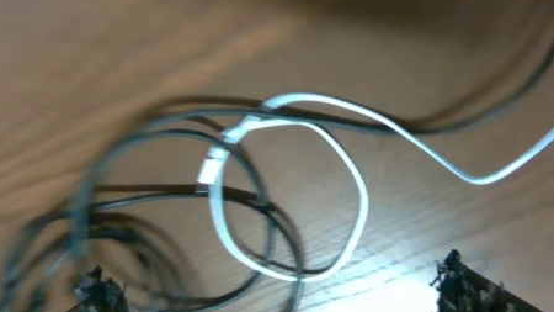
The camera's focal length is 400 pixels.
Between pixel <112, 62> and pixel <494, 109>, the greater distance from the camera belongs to pixel <112, 62>.
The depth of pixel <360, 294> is 260 millimeters.
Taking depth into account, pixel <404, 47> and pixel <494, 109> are 64 millimeters apart.
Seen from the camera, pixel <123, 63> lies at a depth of 285 millimeters.
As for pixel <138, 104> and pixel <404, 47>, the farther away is pixel <138, 104>.
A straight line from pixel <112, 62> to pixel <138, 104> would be 36 millimeters long.
